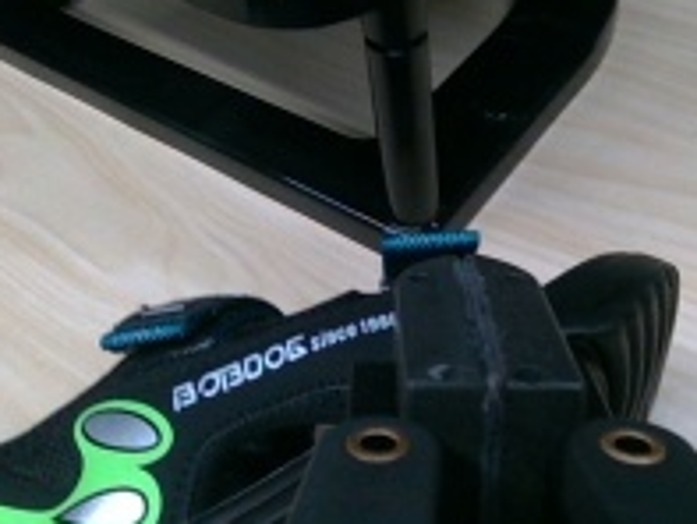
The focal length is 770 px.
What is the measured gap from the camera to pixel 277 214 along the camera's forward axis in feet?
0.855

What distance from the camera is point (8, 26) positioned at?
13.16 inches

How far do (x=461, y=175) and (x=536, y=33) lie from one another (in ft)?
0.245

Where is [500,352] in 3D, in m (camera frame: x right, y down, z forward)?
(0.016, 0.010, 0.082)

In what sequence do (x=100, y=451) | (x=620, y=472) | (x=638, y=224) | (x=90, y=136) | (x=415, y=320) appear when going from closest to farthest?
1. (x=620, y=472)
2. (x=415, y=320)
3. (x=100, y=451)
4. (x=638, y=224)
5. (x=90, y=136)

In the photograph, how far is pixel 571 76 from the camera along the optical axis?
0.875 ft

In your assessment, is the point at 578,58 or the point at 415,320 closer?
the point at 415,320

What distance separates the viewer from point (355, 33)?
0.314 metres

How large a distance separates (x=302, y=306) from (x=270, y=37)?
13.8 centimetres

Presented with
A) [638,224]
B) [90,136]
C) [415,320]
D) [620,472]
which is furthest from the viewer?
[90,136]

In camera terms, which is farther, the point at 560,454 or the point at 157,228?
the point at 157,228

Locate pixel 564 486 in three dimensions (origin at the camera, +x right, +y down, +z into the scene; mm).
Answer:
(20, 21, 71)

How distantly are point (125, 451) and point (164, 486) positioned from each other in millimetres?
23

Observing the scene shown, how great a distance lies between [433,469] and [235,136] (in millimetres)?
219

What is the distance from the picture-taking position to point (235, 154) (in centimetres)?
26.7

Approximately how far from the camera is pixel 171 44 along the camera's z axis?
1.076 feet

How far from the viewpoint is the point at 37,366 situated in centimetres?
23.7

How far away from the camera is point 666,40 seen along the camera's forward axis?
11.24 inches

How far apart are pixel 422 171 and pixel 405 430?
15.2 centimetres

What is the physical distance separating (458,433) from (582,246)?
0.558ft

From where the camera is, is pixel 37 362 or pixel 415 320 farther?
pixel 37 362

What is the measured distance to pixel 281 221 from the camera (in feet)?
0.847

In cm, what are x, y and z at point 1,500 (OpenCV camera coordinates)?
(-6.2, 4.3, 14.1)
